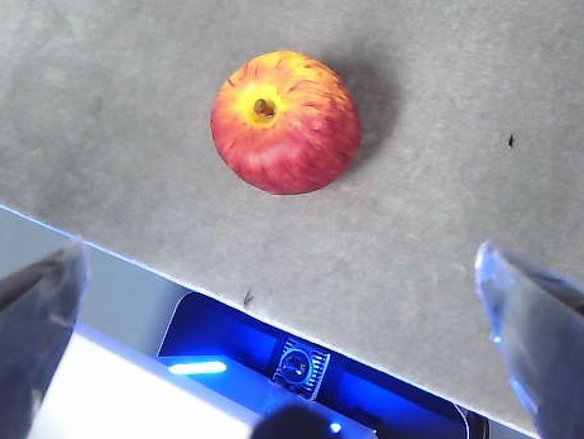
I want to know how far the apple is from the camera. A rough figure will do. Write numbers in words.
Two hundred sixty-two millimetres
Does the apple have a width larger than 40 millimetres? (Y/N)
Y
